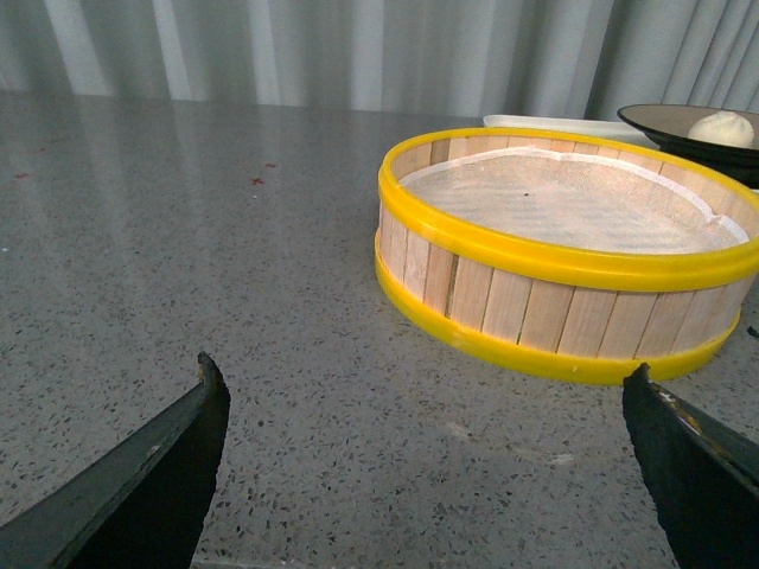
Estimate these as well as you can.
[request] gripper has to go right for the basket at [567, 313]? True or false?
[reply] true
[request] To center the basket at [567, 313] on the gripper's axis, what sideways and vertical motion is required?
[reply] 0.073 m right, then 0.041 m down
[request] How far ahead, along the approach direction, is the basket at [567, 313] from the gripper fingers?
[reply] about 0.095 m
